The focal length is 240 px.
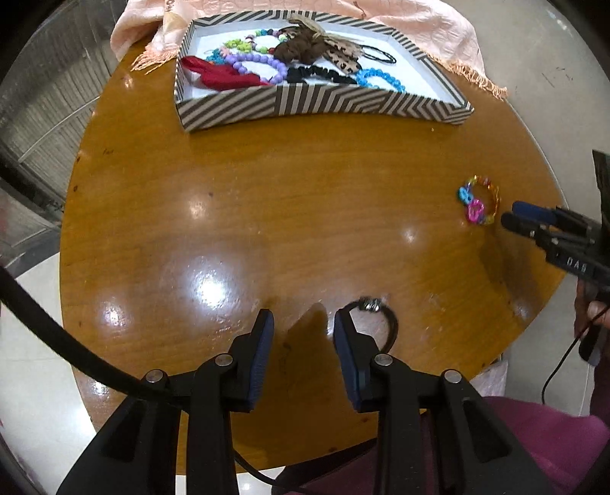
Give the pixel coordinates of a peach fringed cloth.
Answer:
(419,23)

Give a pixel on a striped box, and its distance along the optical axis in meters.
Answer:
(320, 103), 0.170 meters

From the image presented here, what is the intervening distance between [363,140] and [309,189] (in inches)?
3.01

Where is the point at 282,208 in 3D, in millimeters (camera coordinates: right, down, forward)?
(-16, -33, 159)

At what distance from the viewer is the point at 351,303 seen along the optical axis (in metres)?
0.150

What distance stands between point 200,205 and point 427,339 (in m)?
0.194

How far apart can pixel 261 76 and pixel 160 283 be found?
218 mm

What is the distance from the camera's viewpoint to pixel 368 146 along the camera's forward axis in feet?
0.610

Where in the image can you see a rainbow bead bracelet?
(478, 203)

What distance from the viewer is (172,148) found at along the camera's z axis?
0.158 m

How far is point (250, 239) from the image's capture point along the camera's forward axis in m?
0.150

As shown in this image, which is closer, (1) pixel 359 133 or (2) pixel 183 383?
(2) pixel 183 383

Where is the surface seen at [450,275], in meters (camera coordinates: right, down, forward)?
(0.121, 0.016, 0.169)

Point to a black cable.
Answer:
(58,330)

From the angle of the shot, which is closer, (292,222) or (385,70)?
(292,222)

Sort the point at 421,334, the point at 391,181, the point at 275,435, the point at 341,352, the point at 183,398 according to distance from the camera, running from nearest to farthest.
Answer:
1. the point at 183,398
2. the point at 341,352
3. the point at 275,435
4. the point at 421,334
5. the point at 391,181

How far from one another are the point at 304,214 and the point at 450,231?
13.2 centimetres

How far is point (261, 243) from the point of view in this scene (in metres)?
0.151

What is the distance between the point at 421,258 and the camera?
16.7 cm

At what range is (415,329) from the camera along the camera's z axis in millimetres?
153

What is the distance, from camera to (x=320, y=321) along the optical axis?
5.68 inches

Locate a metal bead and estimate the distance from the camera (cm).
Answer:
[372,305], 15.2 cm
